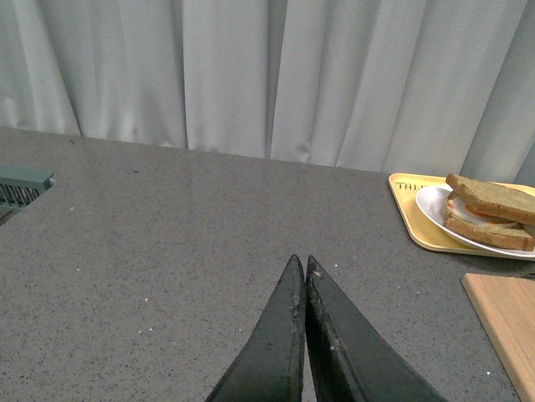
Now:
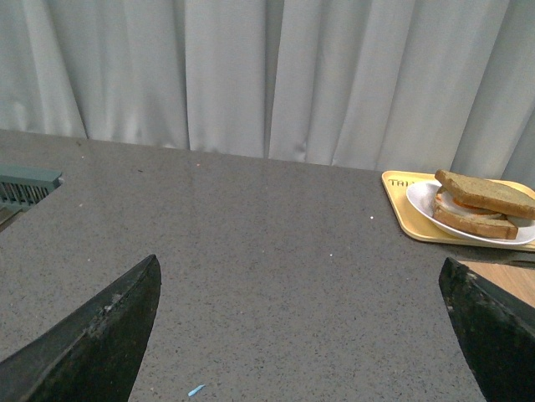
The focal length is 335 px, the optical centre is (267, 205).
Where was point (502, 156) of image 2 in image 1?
[516, 159]
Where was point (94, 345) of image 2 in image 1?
on the gripper
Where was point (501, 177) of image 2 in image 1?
[514, 180]
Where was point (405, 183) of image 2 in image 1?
[413, 187]
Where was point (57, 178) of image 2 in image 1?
[48, 179]
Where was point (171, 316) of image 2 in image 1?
[165, 334]
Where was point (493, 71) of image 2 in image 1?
[509, 69]
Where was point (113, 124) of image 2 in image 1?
[108, 121]
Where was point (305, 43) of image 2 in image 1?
[310, 38]
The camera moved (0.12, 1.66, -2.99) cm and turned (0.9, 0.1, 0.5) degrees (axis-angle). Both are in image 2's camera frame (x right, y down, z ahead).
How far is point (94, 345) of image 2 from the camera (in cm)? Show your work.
Match in image 1: it moves with the camera, so can't triangulate
Depth by eye ≈ 6.6 cm
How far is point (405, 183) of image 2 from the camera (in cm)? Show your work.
Match in image 1: (413, 187)
Lens distortion: small
Without the rotation = (413, 187) rotated by (-0.9, -0.1, -0.5) degrees = (412, 191)
Disparity in y = 191 − 183 = 8 px, too small to triangulate
Depth by eye ≈ 67.4 cm
